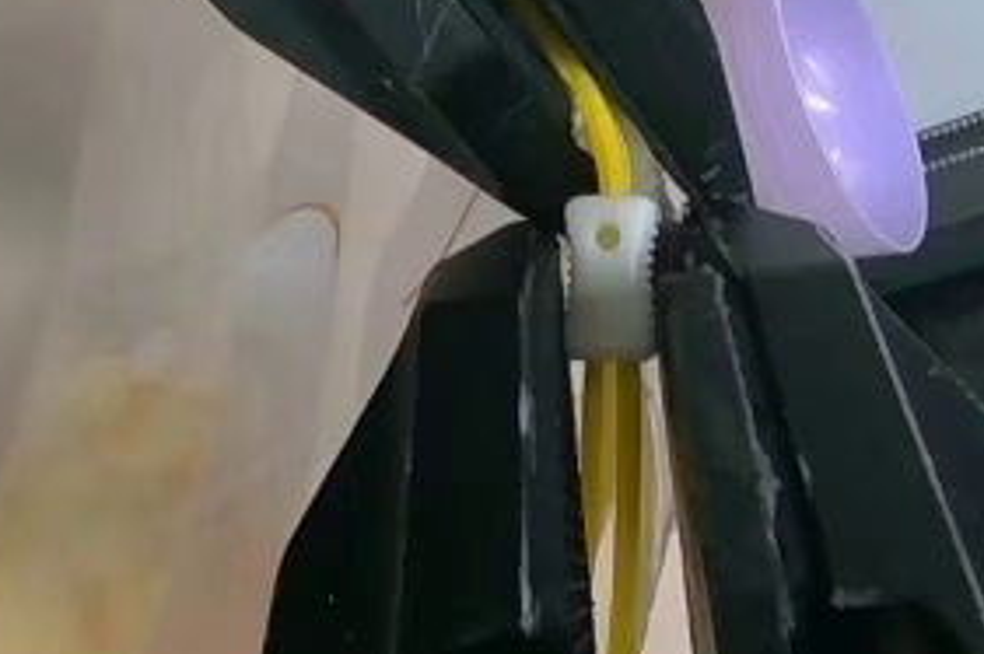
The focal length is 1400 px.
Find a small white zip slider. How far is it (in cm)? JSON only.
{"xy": [607, 278], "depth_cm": 8.8}
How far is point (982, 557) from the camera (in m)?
0.063
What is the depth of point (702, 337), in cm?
7.9
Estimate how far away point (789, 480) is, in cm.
6.9
